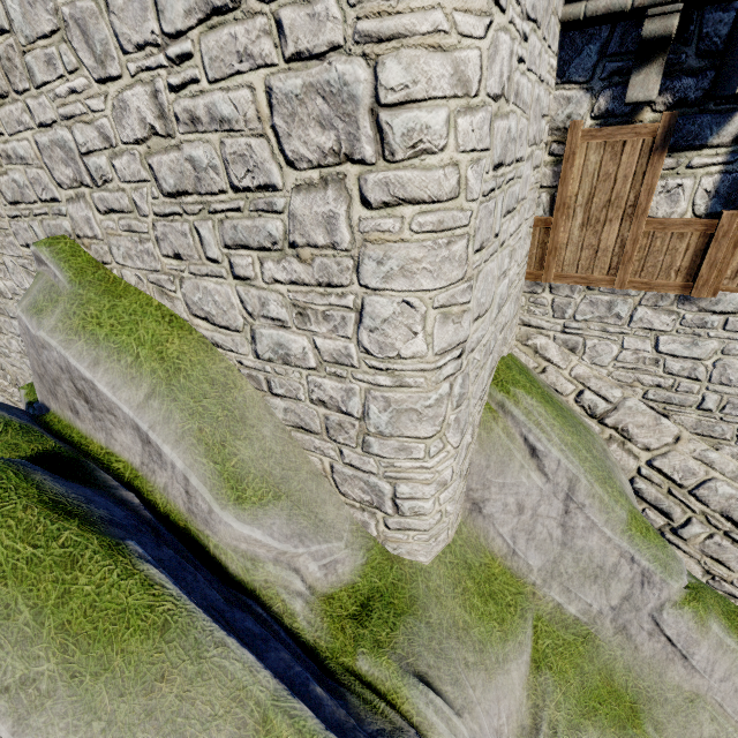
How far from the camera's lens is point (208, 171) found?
10.3ft

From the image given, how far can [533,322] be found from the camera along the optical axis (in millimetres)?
6527

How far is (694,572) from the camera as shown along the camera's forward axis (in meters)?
6.78

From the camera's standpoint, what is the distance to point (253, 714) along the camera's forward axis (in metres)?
2.67

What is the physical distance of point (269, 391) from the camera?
169 inches

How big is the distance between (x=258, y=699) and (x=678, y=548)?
766 cm

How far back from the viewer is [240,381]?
14.3ft

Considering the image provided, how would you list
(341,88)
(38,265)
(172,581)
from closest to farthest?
(341,88)
(172,581)
(38,265)

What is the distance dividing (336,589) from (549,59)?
6621 millimetres

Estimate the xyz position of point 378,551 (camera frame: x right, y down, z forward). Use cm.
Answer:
(12, 232, 469)

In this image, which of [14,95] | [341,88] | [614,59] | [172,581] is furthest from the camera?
[614,59]

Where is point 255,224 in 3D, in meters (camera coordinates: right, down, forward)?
(-0.98, -1.25, 3.18)

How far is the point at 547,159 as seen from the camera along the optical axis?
17.4 ft

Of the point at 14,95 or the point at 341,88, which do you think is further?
the point at 14,95

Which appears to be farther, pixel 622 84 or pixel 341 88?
pixel 622 84

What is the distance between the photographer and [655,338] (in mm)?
5734

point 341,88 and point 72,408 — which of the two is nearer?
point 341,88

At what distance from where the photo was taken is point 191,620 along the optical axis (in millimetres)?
2799

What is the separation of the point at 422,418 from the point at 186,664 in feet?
8.61

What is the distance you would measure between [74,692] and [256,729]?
1255mm

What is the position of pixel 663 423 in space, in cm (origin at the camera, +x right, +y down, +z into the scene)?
(494, 92, 619)

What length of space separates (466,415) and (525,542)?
2.39 metres

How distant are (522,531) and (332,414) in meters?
3.31
